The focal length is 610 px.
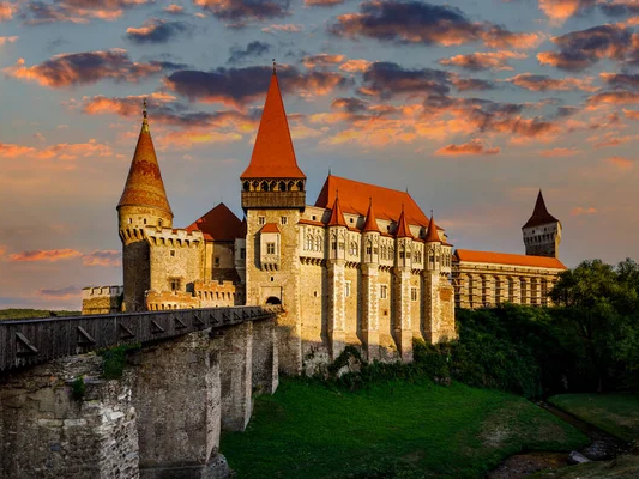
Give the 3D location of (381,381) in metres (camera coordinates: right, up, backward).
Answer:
(5.37, -12.24, -52.20)

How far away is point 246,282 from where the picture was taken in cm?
5128

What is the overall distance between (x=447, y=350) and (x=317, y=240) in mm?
18168

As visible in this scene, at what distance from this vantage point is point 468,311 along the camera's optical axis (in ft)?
237

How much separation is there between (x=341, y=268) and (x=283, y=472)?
27.1m

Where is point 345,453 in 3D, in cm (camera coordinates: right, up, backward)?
(139, -1129, -3201)

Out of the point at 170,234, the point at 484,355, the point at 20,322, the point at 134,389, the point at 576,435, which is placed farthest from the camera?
the point at 484,355

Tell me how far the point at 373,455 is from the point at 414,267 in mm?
30987

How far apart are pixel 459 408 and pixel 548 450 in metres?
9.18

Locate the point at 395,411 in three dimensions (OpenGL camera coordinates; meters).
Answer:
(5.49, -12.50, -44.01)

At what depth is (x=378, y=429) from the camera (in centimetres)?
3783

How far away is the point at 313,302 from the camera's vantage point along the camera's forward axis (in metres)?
52.7

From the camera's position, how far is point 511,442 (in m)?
38.0

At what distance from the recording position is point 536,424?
140ft

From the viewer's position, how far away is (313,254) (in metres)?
52.8

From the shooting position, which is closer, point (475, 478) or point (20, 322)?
point (20, 322)

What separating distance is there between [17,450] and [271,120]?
4517cm

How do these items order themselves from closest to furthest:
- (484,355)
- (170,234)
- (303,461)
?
(303,461), (170,234), (484,355)

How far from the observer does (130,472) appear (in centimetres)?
1589

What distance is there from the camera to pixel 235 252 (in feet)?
174

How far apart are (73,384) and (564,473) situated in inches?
993

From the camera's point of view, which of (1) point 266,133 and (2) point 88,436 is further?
(1) point 266,133

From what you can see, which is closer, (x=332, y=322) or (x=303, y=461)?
(x=303, y=461)
